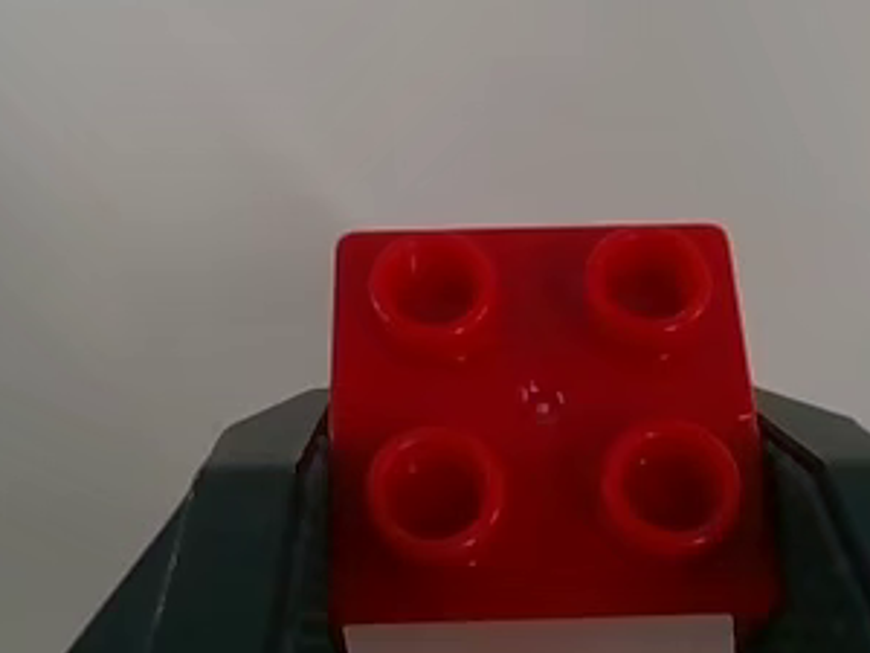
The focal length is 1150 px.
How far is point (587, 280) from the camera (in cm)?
8.5
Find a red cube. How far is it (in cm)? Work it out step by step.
Pixel: (552, 544)
Opposite edges: (331, 474), (760, 465)
Apparent size = √((760 - 331)² + (474 - 465)²) = 429 px
Actual size ≈ 3.1 cm
Depth = focal length · actual size / apparent size = 1150 · 3.1 / 429 = 8.3 cm
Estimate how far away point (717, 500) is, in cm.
7.9
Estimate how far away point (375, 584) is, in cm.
7.9
